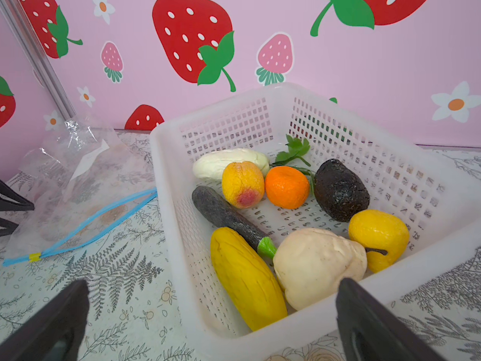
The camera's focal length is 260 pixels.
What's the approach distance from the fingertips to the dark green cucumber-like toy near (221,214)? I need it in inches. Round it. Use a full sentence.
Measured along the approach axis, the fingertips are short of the dark green cucumber-like toy near (221,214) by 8 in.
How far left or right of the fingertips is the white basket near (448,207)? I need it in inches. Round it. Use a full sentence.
Seen from the wrist camera, the white basket is offset from the fingertips by 8 in right.
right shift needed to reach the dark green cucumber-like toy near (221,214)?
yes
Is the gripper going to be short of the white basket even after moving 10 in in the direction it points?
no
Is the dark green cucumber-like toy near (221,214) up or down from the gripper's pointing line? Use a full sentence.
To aim directly at the dark green cucumber-like toy near (221,214), the end effector must shift, in its own frame, down.
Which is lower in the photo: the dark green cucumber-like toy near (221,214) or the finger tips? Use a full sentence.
The finger tips are lower in the photo.
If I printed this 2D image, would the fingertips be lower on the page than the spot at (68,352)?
No.
